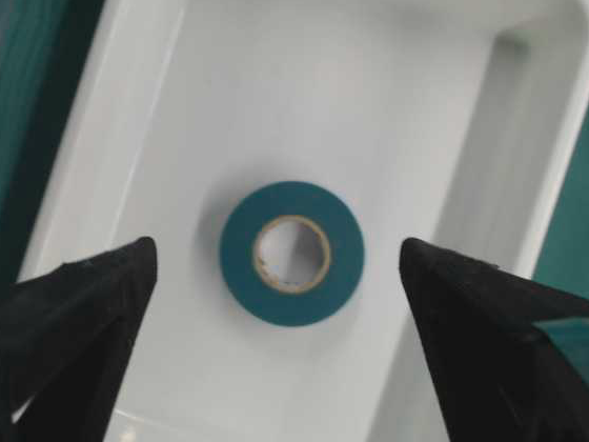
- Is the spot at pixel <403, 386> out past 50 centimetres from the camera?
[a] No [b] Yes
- [a] No
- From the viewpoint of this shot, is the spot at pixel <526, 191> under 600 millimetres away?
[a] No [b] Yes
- [b] Yes
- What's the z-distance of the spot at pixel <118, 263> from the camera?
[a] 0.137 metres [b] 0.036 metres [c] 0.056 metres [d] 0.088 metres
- [a] 0.137 metres
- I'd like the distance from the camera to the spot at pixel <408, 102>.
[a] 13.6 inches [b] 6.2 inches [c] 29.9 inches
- [a] 13.6 inches
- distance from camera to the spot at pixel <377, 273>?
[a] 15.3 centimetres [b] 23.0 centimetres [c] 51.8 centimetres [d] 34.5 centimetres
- [d] 34.5 centimetres
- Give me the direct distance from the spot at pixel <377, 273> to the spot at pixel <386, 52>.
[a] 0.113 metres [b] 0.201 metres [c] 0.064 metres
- [a] 0.113 metres
